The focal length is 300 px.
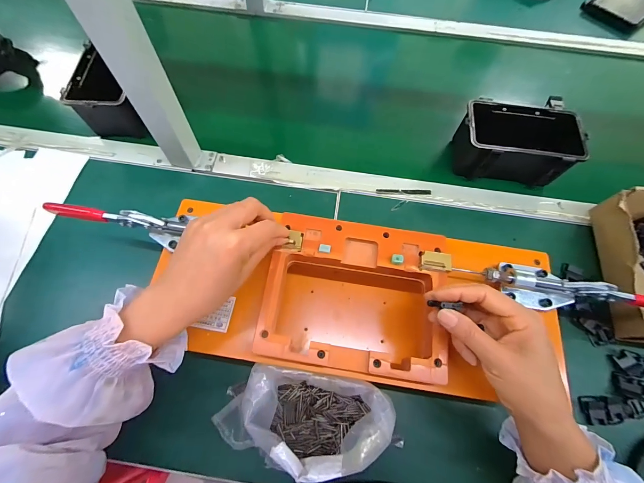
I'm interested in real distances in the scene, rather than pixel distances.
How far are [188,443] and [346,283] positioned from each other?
0.280 m

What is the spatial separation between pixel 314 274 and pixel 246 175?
20.8 centimetres

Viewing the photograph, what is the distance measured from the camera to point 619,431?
0.371 metres

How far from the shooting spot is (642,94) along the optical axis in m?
1.454

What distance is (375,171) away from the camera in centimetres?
138.4

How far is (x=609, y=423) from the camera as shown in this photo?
1.231 ft

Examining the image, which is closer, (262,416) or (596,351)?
(262,416)

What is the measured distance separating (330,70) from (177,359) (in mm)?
1517

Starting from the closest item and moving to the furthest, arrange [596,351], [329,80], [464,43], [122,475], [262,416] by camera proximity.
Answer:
[262,416], [596,351], [122,475], [464,43], [329,80]

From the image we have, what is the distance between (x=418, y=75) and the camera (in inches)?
54.90

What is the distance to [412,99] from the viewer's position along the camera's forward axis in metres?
1.467

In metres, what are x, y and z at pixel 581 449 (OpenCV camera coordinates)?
(0.216, 0.173, 0.253)

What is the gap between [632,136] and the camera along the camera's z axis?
161.6 cm

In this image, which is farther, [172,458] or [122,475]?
[122,475]

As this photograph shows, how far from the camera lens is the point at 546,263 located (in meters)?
0.369

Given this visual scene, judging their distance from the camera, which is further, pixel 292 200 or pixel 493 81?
pixel 493 81

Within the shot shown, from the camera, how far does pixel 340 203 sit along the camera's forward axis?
1.604 feet

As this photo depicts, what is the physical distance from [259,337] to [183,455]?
202 mm

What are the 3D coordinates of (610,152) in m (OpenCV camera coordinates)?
(1.685, -0.522, 1.764)

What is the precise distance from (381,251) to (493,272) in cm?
12.1

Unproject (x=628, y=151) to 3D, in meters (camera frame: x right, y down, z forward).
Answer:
(1.713, -0.502, 1.689)

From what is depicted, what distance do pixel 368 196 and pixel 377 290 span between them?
0.532 feet

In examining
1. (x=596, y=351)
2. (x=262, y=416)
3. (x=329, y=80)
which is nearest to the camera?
(x=262, y=416)
